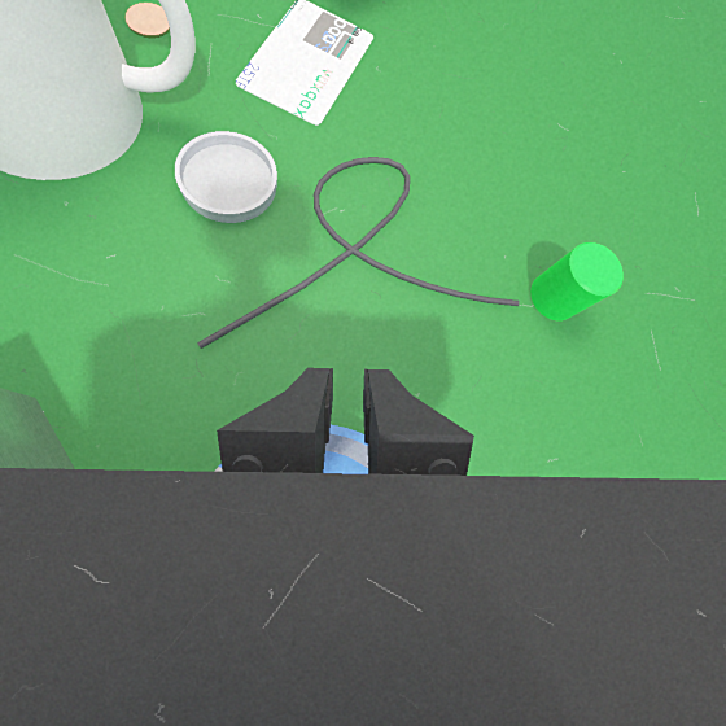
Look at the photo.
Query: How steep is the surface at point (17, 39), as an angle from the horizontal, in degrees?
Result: 90
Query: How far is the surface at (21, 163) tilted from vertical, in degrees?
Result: 0
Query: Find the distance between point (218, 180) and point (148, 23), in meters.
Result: 0.111
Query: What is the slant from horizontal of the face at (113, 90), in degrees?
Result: 90
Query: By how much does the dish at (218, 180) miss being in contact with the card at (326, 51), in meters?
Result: 0.035
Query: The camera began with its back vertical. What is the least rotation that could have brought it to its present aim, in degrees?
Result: 72
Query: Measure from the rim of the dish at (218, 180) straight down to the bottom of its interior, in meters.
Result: 0.006
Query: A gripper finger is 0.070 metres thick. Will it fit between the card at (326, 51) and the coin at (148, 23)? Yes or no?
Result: no
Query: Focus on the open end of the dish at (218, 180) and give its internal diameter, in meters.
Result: 0.046
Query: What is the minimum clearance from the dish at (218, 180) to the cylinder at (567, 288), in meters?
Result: 0.152
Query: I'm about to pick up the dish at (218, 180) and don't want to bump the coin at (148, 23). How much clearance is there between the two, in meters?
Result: 0.079
